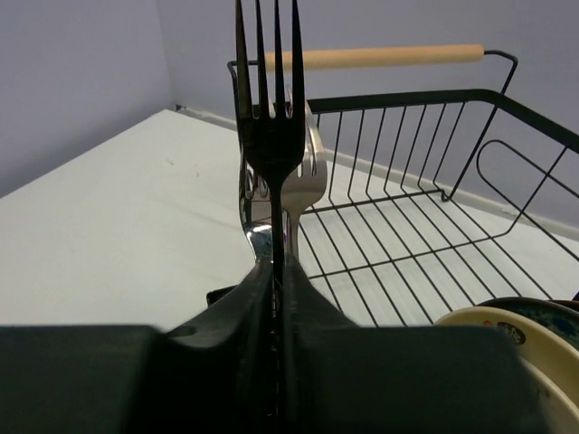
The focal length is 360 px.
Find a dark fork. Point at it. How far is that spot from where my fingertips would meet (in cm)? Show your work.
Where the fingertips would meet: at (278, 265), depth ≈ 14.9 cm
Dark fork: at (272, 140), depth ≈ 12.7 cm
Forward = object depth - fingertip depth = 12.7 - 14.9 = -2.2 cm
Right of the fingertips ≈ -0.1 cm
Down from the fingertips ≈ -4.7 cm
Straight-line distance = sqrt(forward^2 + right^2 + down^2) = sqrt((-2.2)^2 + (-0.1)^2 + (-4.7)^2) = 5.2 cm
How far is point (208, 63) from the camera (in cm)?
60.4
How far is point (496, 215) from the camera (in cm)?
46.4
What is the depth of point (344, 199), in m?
0.47
